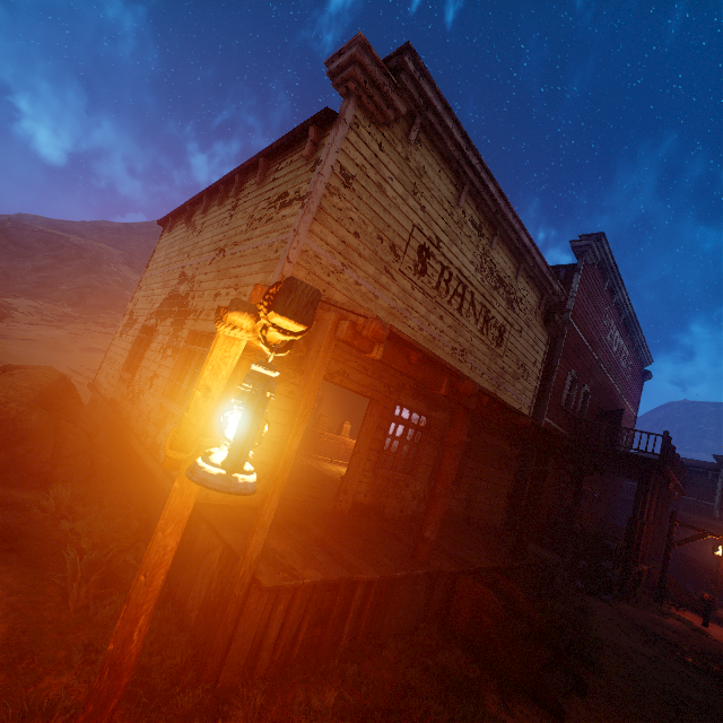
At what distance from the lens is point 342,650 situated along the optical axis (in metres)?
4.29

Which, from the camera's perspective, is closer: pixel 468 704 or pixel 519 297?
pixel 468 704

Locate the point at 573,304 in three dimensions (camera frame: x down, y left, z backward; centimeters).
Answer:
(-220, -816, -1393)

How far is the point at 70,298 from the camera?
2756 cm

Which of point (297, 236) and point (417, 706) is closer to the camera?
point (417, 706)

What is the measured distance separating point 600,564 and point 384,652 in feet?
33.4

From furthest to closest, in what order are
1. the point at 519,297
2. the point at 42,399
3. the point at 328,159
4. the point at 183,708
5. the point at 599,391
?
1. the point at 599,391
2. the point at 519,297
3. the point at 42,399
4. the point at 328,159
5. the point at 183,708

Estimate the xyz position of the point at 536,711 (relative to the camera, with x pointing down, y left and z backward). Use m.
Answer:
(4.44, -2.21, -4.59)

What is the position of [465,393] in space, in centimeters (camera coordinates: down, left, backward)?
(43, -138, -478)

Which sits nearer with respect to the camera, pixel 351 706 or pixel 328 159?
pixel 351 706

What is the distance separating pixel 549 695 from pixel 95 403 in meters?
12.9

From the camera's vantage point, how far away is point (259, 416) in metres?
1.17

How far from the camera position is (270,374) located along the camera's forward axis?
1259mm

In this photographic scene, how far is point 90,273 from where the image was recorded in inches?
1251

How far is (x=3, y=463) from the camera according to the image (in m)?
5.66

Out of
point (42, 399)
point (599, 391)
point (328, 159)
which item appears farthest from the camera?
point (599, 391)

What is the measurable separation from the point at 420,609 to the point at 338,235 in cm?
592

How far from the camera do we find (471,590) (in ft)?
18.8

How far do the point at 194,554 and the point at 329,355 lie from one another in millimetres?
2877

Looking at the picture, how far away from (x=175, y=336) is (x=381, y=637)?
662 cm

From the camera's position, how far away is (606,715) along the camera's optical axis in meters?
5.01

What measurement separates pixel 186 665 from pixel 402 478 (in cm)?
495

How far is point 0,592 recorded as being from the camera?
11.7 feet
